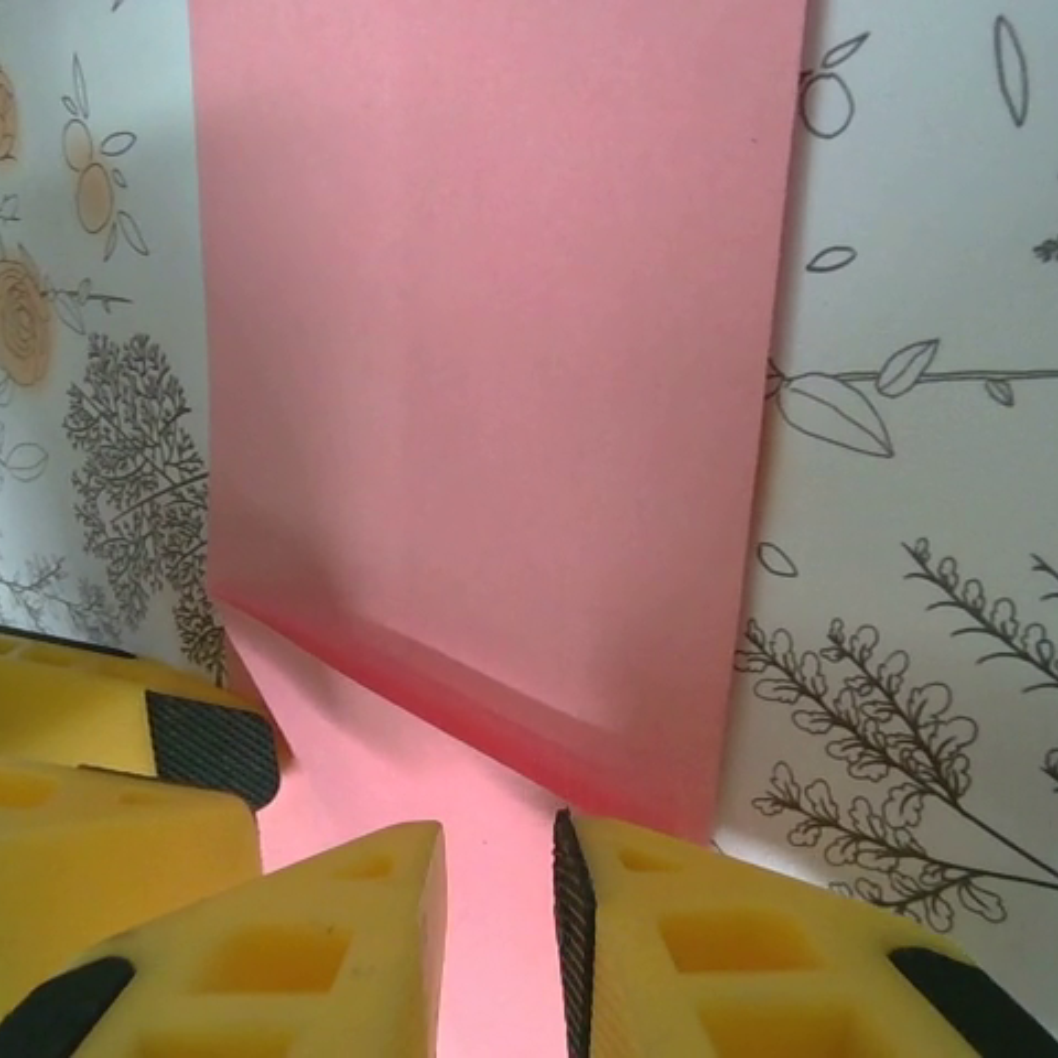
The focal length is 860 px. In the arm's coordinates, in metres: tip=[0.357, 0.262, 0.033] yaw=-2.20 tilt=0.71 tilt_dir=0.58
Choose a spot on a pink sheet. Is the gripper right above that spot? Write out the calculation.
Pink sheet: pixel (492, 221)
Spot straight below the gripper: (604, 783)
Gap right in the image ≈ -0.015 m
Gap up in the image ≈ 0.068 m
Image right, in the arm's axes = (cos(yaw), sin(yaw)) = (cos(-2.20), sin(-2.20)) = (-0.589, -0.808)
Image up, in the arm's axes = (-sin(yaw), cos(yaw)) = (0.808, -0.589)
Move = gap right * image right + gap up * image up = -0.015 * (-0.589, -0.808) + 0.068 * (0.808, -0.589) = (0.064, -0.028) m
Target = tip + move = (0.357, 0.262) + (0.064, -0.028) = (0.421, 0.234) m
Length of the move = sqrt(0.064^2 + (-0.028)^2) = 0.070 m
Lined up (within 0.02 m)? 0.070 >= 0.02, so no
